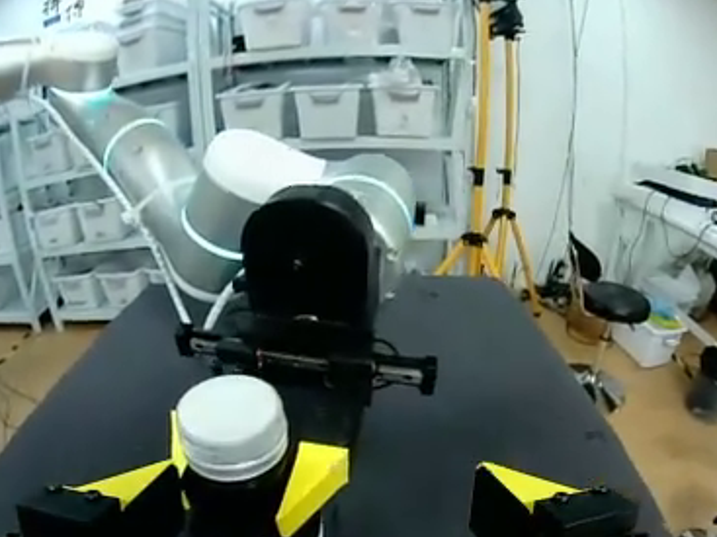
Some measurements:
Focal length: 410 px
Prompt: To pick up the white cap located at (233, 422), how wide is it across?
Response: Just about 38 mm.

